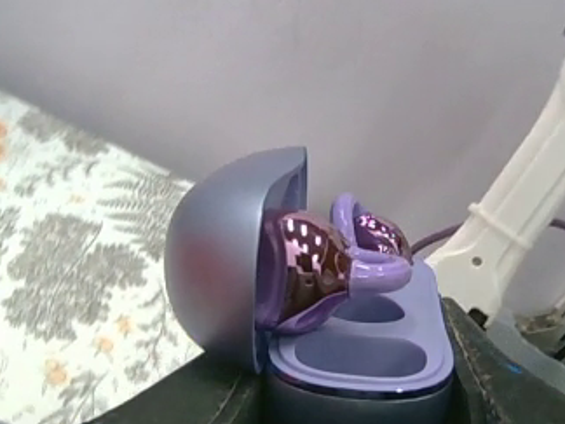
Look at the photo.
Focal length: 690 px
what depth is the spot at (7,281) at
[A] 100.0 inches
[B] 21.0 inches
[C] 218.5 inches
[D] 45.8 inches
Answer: B
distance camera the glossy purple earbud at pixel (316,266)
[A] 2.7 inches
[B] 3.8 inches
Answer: B
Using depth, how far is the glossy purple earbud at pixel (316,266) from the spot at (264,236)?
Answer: 0.3 inches.
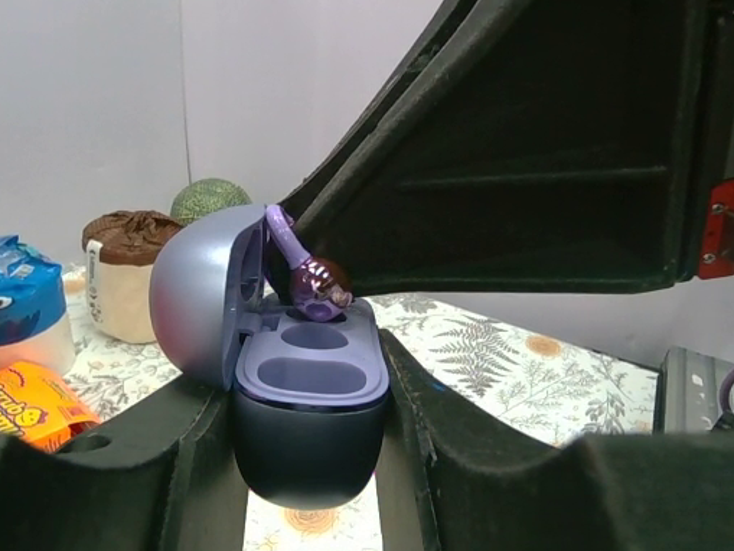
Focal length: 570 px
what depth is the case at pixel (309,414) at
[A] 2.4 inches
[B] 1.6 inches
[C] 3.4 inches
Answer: C
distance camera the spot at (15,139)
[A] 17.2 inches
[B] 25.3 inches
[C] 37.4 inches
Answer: B
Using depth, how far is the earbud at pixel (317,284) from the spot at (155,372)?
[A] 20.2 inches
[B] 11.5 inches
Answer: A
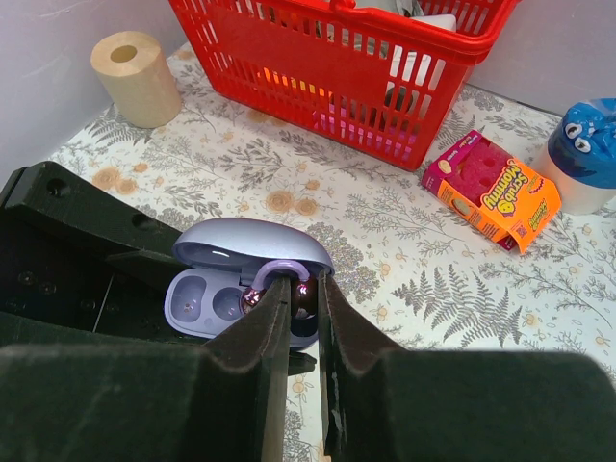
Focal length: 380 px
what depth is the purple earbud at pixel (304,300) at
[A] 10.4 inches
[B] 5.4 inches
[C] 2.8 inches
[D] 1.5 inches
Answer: B
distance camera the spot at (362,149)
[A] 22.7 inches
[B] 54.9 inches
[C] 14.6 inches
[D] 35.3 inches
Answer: A
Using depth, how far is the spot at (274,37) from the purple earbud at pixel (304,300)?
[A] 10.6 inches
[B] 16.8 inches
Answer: B
